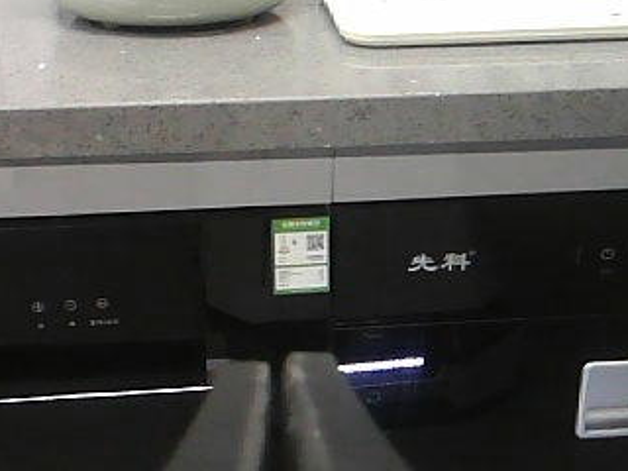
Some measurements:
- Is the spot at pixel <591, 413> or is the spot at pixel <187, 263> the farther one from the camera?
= spot at pixel <591, 413>
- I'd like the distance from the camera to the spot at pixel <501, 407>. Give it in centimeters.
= 80.9
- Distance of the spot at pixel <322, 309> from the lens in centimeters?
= 75.3
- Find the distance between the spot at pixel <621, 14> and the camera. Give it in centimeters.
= 89.0
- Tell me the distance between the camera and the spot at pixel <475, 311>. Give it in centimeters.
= 77.1
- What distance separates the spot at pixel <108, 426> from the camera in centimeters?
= 75.4
